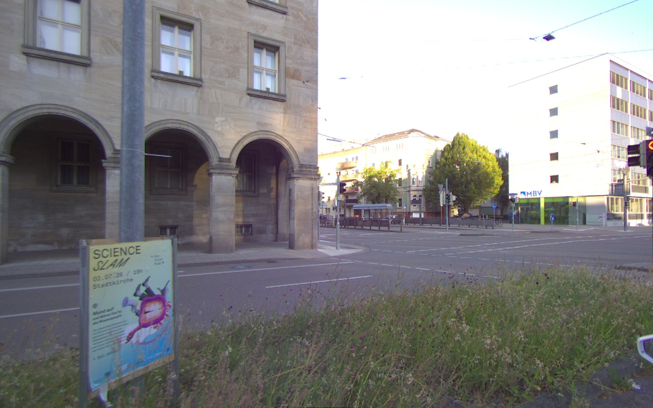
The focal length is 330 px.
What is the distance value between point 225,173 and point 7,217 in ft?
27.7

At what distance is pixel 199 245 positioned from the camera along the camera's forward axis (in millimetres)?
14923

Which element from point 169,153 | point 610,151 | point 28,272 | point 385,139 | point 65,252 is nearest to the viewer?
point 28,272

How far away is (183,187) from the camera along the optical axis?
1614 centimetres

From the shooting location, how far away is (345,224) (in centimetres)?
3914

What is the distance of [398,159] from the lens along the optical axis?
226 ft

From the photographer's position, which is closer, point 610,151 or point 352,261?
point 352,261

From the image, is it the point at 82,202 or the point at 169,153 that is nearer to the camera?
the point at 82,202

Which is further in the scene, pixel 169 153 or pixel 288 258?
pixel 169 153

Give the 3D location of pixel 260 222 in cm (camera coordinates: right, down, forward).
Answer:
(-372, 84, 1811)

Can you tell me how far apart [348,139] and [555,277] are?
74.2 metres

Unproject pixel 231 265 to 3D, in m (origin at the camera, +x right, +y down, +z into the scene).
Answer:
(-3.21, 1.87, 11.01)

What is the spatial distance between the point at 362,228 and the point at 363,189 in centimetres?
3431

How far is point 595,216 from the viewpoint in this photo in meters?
46.4

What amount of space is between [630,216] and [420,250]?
55.5 meters

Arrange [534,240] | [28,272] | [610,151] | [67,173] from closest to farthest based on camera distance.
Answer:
1. [28,272]
2. [67,173]
3. [534,240]
4. [610,151]

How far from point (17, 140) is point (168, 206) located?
19.3 feet

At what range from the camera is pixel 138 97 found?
2.54 meters

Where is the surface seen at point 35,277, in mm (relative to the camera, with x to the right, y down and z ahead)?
(-7888, 1828, 9005)

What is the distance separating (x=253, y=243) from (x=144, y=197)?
5.32 metres

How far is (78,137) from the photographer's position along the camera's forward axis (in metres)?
14.2

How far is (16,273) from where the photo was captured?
9198 millimetres

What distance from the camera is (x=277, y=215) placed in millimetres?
18430
